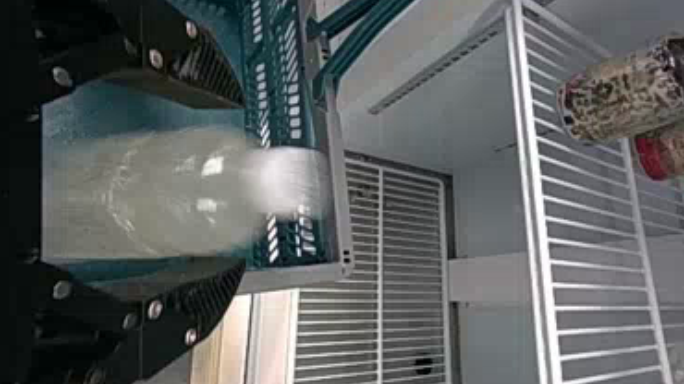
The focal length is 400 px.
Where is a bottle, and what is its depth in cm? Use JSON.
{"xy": [640, 91], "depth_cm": 30.3}
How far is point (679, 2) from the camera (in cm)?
39.1
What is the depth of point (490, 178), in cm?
82.4
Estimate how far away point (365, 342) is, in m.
0.710
